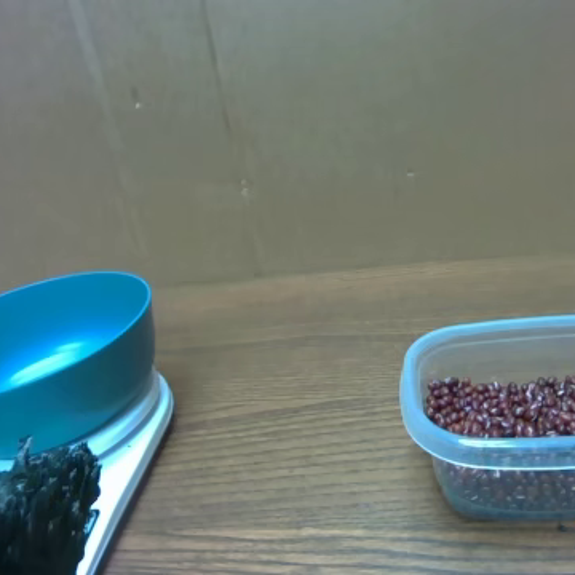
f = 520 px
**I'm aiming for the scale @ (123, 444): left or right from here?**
left

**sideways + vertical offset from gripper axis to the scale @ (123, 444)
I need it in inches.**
left 6.2, down 6.9

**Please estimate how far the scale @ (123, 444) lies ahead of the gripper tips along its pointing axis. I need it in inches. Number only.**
8.0

